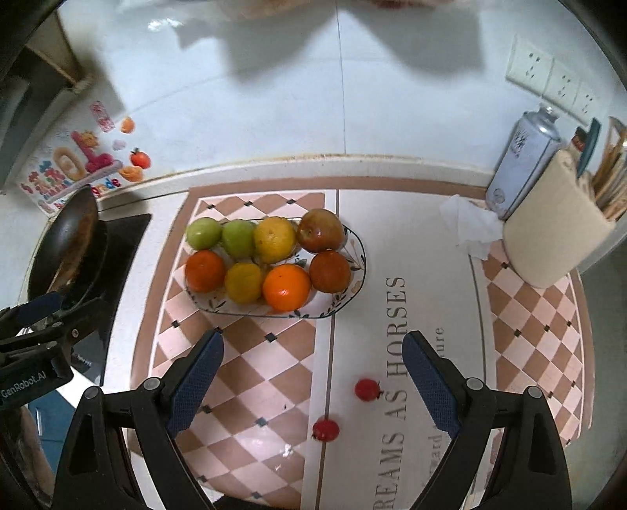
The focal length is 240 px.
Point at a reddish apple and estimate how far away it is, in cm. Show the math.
Position in the image: (320, 235)
Edge pixels: (297, 233), (343, 227)
Span in the image = √((343 - 297)² + (233 - 227)²) = 46 px
Physical span ≈ 6.3 cm
Distance = focal length × physical span / span in the image = 240 × 6.3 / 46 = 32.9 cm
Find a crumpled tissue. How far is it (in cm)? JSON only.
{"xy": [468, 227], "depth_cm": 35.0}
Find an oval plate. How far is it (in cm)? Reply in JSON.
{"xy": [355, 290], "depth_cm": 30.8}
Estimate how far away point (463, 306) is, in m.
0.30
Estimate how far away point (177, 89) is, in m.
0.27
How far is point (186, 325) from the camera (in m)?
0.34
